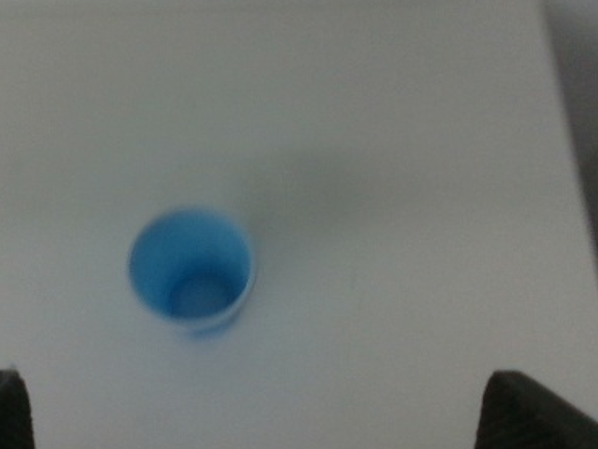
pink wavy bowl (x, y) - Not in the image
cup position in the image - (192, 271)
